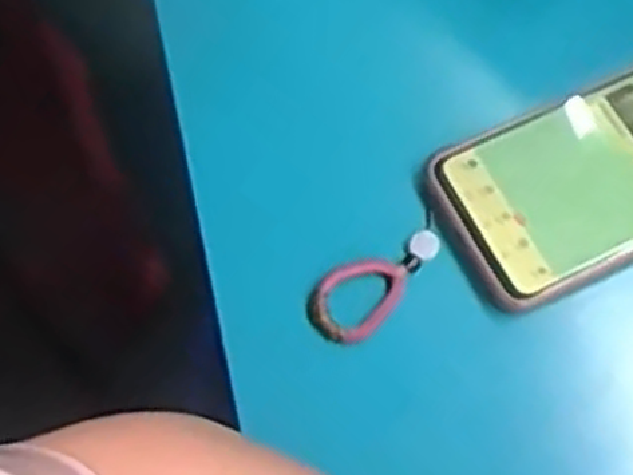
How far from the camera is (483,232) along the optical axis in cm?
43.5

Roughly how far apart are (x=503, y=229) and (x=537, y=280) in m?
0.026

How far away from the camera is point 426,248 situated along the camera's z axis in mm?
443

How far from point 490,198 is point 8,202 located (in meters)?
0.458

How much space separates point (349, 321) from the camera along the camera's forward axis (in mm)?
428

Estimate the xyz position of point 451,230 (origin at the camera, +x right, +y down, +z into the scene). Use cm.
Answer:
(5.8, -0.3, 44.0)

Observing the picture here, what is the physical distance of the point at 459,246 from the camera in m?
0.438

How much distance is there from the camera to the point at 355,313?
429 mm

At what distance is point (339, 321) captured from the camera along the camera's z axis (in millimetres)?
426

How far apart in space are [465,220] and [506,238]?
1.9 cm

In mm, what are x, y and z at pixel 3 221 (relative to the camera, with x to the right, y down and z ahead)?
(-242, -12, 783)

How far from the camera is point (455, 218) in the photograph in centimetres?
43.8

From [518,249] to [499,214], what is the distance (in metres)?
0.018

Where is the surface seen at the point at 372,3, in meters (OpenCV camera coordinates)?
(0.032, -0.136, 0.587)

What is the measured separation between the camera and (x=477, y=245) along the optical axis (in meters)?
0.434

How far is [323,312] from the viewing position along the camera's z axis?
0.426m
